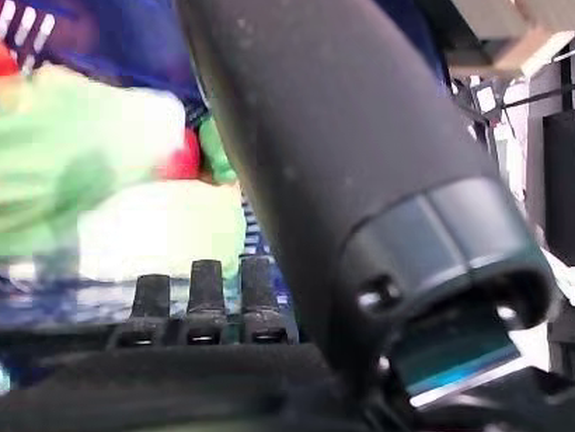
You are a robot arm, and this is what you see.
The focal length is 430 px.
How much further away from here is the spot at pixel (108, 68) than the spot at pixel (484, 327), in mm? Answer: 331
Quick one: depth of the spot at pixel (72, 56), in mm? Answer: 367
Checking: how far is the spot at pixel (72, 56) from the spot at pixel (108, 68), in mm? Answer: 33
Is the spot at pixel (89, 70) less than 220mm away from where the picture was taken? Return a boolean. Answer: False
How far back from the lens is the spot at pixel (439, 337), in mm? Answer: 58
How far is the spot at pixel (156, 51) from where the picture was taken, in mm? Answer: 389
